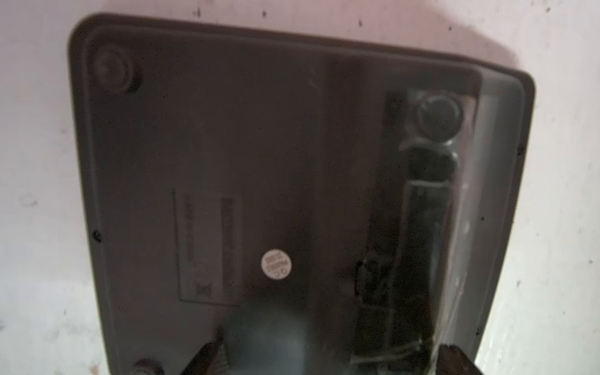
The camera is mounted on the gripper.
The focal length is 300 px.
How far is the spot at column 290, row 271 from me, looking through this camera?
Roughly 8.5 cm

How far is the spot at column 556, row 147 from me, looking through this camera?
Roughly 10.3 cm

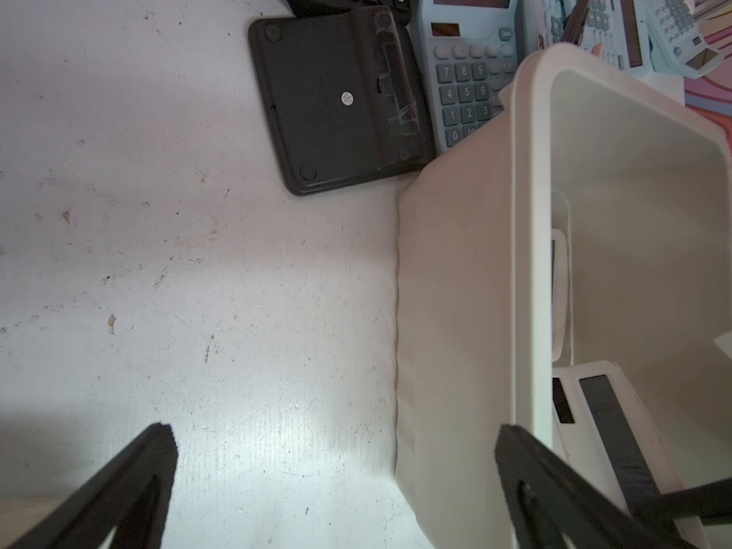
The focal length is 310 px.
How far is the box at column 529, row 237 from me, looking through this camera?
Roughly 13.8 cm

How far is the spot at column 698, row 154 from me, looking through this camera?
Roughly 22.9 cm

